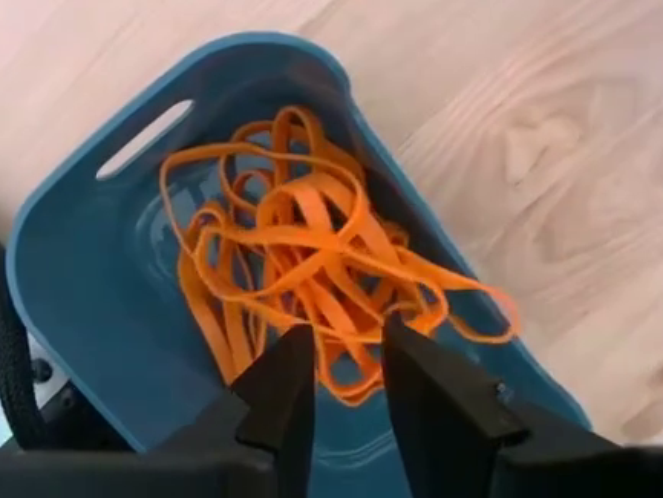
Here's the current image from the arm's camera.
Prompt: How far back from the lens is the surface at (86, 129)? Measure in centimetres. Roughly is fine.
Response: Maybe 17 centimetres.

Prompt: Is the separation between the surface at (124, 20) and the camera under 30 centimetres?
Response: yes

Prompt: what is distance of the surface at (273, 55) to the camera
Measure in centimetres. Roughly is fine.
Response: The depth is 12 centimetres.

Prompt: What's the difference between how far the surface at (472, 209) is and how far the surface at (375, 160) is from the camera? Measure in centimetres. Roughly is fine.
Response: 4 centimetres behind.

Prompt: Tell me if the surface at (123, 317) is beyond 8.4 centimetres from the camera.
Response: yes

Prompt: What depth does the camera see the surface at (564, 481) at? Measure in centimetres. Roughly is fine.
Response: About 5 centimetres.

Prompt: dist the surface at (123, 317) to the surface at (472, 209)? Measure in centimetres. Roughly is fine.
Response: Roughly 13 centimetres.

